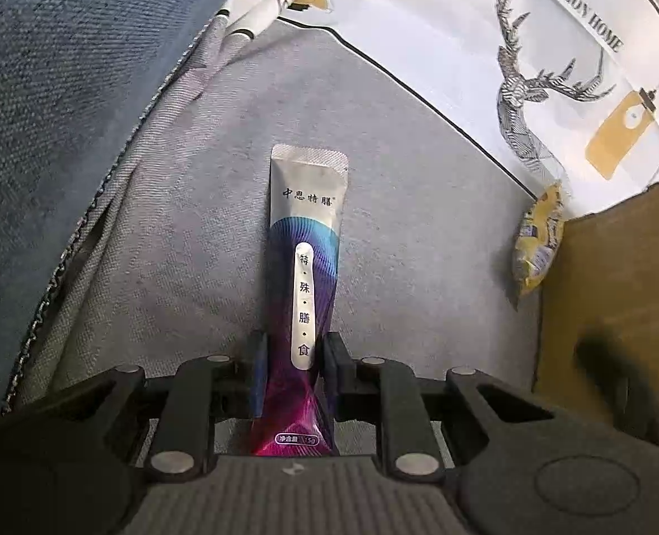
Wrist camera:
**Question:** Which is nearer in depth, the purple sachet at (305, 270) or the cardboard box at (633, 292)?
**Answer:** purple sachet

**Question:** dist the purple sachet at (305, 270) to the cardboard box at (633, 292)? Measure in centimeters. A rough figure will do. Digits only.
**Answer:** 22

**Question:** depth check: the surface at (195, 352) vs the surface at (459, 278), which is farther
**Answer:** surface at (459, 278)

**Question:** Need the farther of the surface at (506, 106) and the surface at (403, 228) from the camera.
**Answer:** surface at (506, 106)

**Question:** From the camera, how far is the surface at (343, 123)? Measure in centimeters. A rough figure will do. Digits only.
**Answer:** 23

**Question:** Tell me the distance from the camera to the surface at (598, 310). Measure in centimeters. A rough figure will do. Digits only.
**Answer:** 24

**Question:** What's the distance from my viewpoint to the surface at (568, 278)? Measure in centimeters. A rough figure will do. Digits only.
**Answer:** 28

